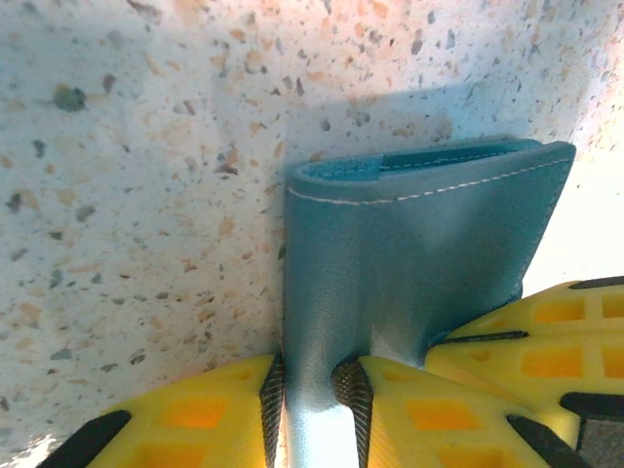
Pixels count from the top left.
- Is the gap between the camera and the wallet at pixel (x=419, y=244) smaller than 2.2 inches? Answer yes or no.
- No.
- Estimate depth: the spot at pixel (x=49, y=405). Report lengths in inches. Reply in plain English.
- The depth of the spot at pixel (x=49, y=405) is 2.6 inches.
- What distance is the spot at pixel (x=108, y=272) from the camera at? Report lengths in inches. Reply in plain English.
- From where the picture was taken, the spot at pixel (x=108, y=272) is about 2.4 inches away.
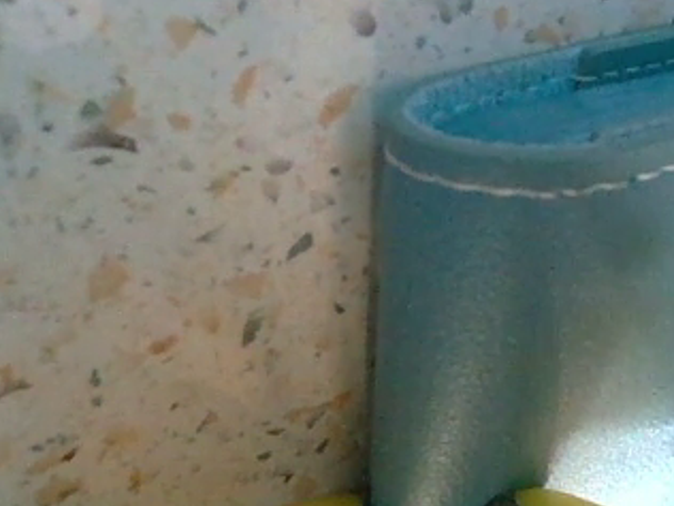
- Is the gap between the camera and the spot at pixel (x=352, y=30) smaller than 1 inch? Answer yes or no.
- No.
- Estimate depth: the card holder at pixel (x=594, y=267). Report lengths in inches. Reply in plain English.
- The depth of the card holder at pixel (x=594, y=267) is 2.6 inches.
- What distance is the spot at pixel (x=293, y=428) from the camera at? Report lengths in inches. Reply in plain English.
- From where the picture was taken, the spot at pixel (x=293, y=428) is about 3.2 inches away.
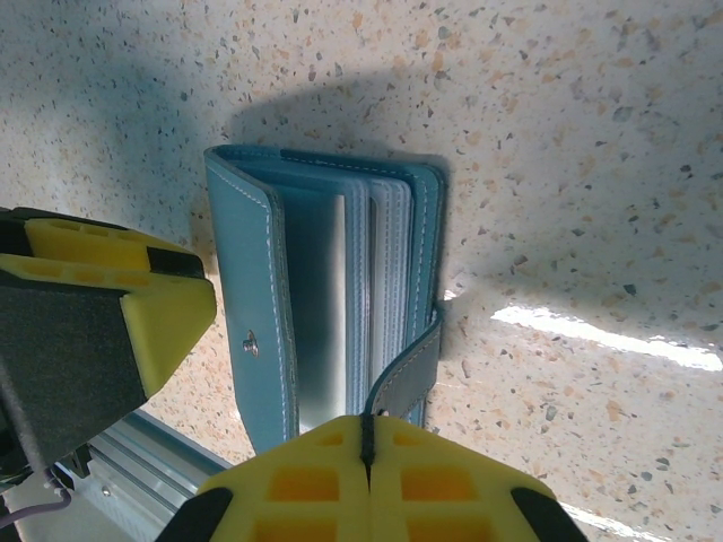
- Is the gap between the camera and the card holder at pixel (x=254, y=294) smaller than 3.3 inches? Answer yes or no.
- No.
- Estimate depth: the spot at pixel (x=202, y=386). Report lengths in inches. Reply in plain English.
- The depth of the spot at pixel (x=202, y=386) is 9.1 inches.
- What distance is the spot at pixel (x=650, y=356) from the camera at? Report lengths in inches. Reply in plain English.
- From where the picture was taken, the spot at pixel (x=650, y=356) is about 4.2 inches away.
